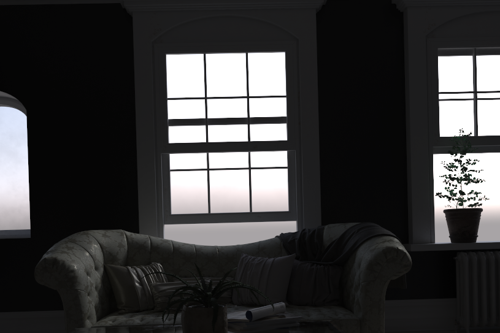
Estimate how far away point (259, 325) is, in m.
2.78
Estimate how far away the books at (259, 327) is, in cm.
279.3
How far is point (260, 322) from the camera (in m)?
2.78
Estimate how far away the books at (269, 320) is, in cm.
278.3
